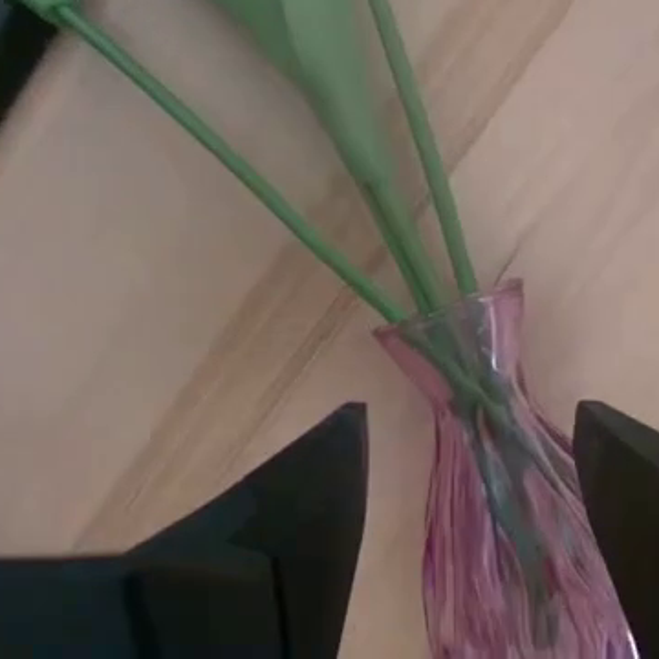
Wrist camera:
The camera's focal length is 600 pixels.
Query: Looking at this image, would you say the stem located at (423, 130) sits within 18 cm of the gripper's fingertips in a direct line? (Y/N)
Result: Y
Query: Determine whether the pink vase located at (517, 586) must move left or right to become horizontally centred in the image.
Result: left
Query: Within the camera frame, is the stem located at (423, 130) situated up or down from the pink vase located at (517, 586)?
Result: up
